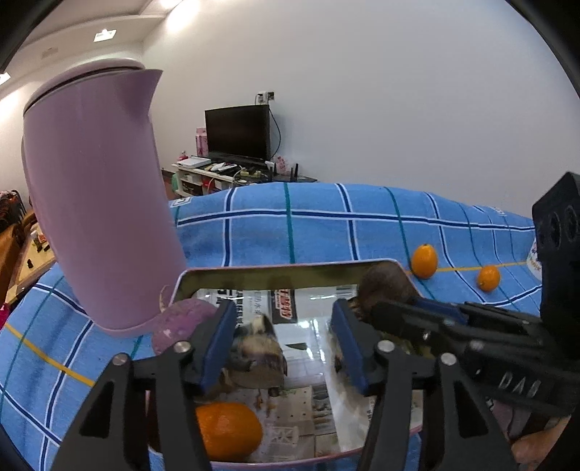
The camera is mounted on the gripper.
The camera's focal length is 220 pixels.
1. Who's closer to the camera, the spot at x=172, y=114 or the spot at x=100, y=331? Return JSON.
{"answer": "spot at x=100, y=331"}
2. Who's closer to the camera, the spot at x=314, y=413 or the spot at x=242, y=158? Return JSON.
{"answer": "spot at x=314, y=413"}
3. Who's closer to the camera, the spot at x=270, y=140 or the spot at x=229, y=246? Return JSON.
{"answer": "spot at x=229, y=246"}
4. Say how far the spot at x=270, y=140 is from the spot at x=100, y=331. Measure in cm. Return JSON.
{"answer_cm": 175.8}
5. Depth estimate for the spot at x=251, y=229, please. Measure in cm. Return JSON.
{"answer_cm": 26.7}
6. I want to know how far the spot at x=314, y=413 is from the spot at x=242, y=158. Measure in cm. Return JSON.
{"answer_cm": 184.9}
